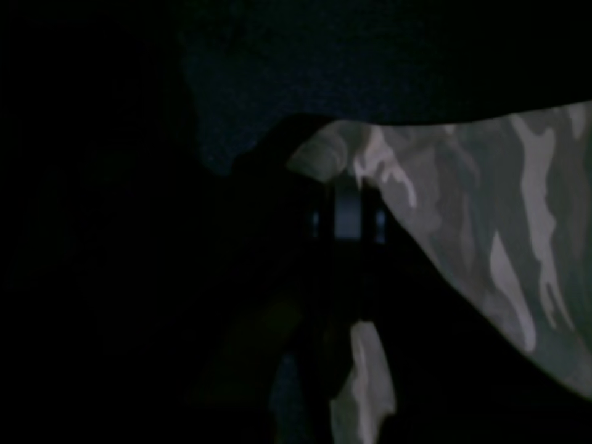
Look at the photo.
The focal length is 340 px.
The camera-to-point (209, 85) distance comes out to 132 mm.
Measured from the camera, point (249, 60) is 133 mm away.
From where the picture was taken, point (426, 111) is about 139 mm away.
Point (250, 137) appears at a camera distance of 133 mm.
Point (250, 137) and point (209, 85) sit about 24 mm from each other.
